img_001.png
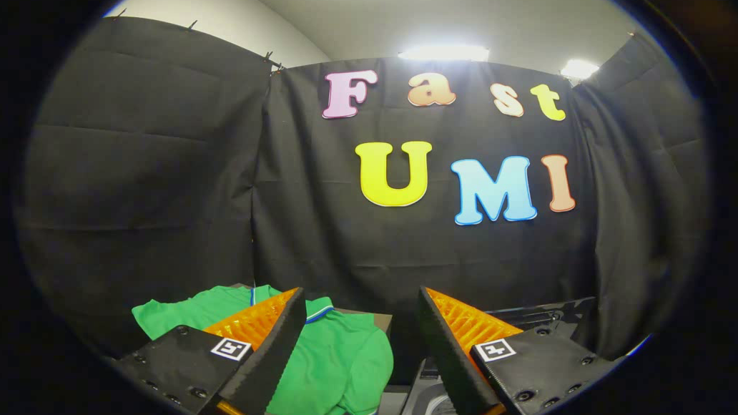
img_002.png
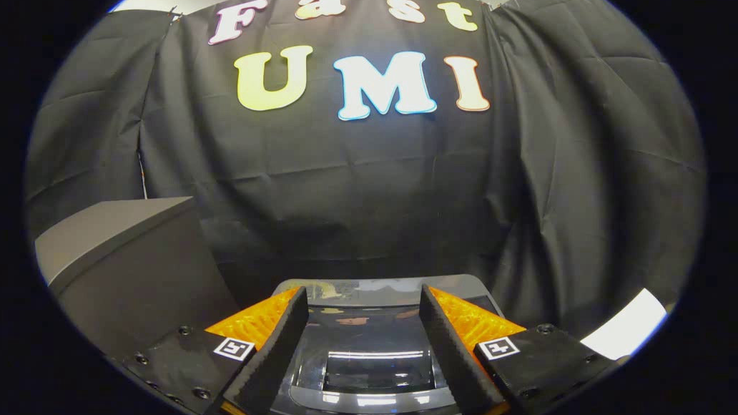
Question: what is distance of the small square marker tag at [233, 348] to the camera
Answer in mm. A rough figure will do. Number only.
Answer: 63

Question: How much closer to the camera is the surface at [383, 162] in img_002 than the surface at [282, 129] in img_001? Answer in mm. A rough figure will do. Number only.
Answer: 217

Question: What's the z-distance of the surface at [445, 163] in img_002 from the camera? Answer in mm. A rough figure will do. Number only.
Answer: 851

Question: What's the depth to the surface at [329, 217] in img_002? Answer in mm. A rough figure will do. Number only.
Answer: 878

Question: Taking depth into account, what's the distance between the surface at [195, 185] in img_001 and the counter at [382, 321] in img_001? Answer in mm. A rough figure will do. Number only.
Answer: 805

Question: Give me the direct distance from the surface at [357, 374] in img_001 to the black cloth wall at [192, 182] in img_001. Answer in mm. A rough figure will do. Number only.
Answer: 853

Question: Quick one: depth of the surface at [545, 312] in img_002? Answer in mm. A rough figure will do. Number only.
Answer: 692

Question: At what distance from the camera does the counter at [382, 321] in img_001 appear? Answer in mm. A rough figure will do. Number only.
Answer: 370

